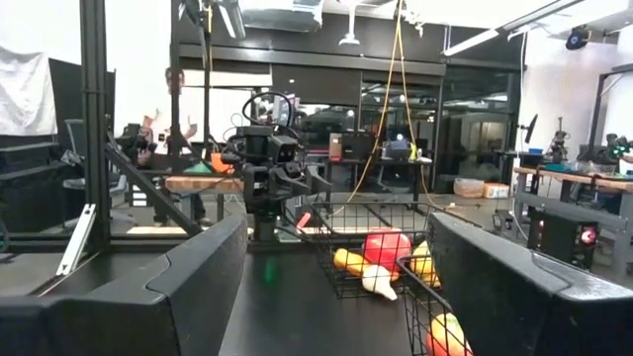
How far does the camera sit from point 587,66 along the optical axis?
14.978 ft

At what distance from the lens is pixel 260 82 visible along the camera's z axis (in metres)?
4.597

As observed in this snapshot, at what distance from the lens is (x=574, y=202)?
10.445ft

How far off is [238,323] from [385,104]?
4.675 metres

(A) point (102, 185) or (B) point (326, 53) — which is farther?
(B) point (326, 53)

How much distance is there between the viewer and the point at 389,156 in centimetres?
460.7

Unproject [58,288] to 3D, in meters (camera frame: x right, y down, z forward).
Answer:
(-0.428, 0.189, 0.536)

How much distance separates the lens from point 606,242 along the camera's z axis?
2754 millimetres

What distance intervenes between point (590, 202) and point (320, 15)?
141.30 inches

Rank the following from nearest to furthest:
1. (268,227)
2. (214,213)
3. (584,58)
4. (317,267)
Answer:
(317,267), (268,227), (214,213), (584,58)

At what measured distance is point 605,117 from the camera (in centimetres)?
431.5

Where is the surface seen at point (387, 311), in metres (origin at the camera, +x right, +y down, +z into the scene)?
(0.116, 0.216, 0.514)

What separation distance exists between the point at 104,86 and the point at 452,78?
17.332 ft

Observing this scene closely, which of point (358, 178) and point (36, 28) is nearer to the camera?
point (36, 28)

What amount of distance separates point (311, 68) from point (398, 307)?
445.1 cm

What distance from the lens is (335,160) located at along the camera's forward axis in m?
4.435

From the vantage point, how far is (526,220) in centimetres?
348.0

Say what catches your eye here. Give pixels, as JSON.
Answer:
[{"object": "person", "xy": [178, 109]}]
